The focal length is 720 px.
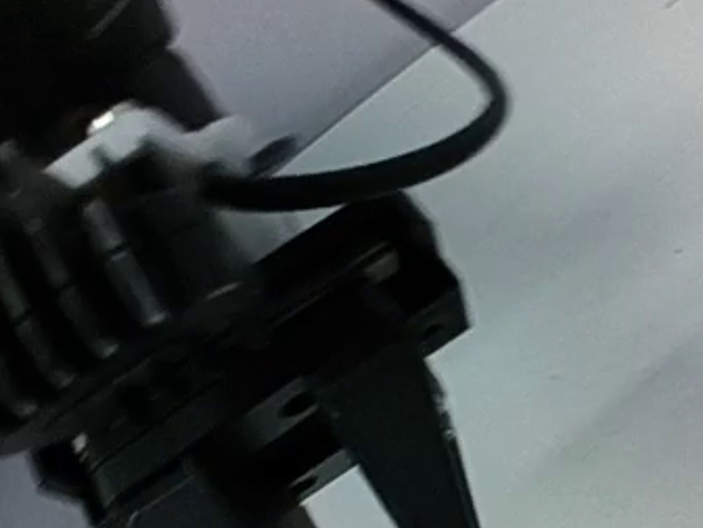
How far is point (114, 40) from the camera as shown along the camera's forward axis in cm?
15.0

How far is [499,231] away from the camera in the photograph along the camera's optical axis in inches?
20.34

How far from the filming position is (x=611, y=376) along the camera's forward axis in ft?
1.36

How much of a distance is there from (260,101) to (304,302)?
534mm

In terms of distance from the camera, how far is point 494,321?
0.48 meters

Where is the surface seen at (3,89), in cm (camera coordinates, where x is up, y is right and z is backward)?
(3.8, -7.6, -14.1)

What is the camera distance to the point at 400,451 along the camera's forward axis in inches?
5.15

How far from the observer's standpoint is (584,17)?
1.957ft

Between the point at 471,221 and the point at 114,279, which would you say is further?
the point at 471,221

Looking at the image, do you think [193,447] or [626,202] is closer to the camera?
[193,447]

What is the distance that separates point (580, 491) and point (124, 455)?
32.3 cm

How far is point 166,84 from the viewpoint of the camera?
169 mm

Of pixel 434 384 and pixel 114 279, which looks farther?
pixel 434 384

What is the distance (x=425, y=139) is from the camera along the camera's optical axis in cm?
60.6

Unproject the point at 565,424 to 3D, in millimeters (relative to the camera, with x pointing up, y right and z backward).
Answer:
(-97, 129, -415)

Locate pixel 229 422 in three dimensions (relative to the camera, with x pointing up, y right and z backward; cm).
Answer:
(-3.0, -2.4, -13.5)

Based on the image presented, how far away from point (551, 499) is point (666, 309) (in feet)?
0.46

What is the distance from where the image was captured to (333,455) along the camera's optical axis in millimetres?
164

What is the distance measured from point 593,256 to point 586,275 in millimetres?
15

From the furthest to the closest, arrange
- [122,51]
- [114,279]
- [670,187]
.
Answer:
[670,187], [122,51], [114,279]

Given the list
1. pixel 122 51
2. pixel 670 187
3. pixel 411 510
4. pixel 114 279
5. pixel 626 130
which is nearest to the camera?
pixel 114 279

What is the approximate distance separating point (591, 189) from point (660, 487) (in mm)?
222

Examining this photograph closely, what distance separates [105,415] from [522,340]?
361 millimetres
